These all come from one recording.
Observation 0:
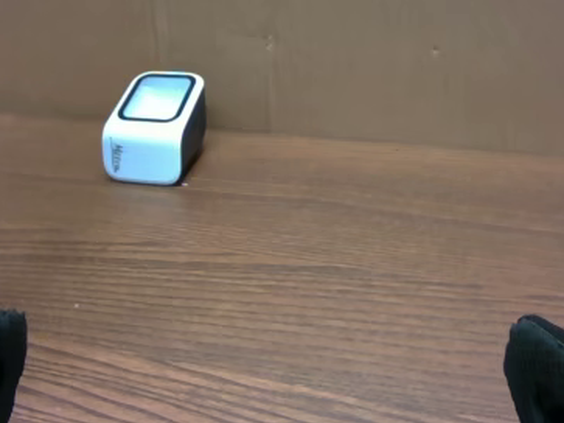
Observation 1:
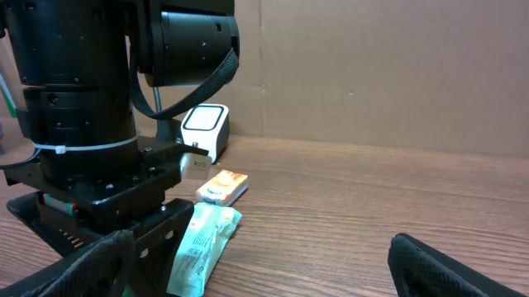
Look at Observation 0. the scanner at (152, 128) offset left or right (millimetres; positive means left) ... 121
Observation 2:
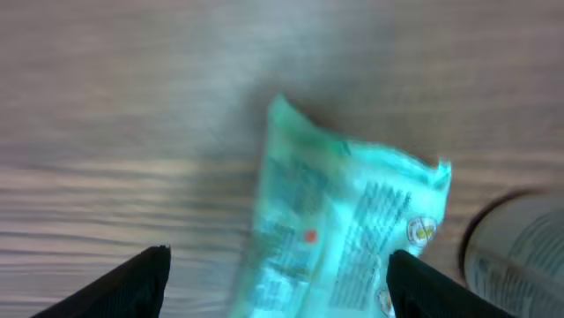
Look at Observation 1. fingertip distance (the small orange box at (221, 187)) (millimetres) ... 321
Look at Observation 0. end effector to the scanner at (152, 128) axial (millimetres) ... 413
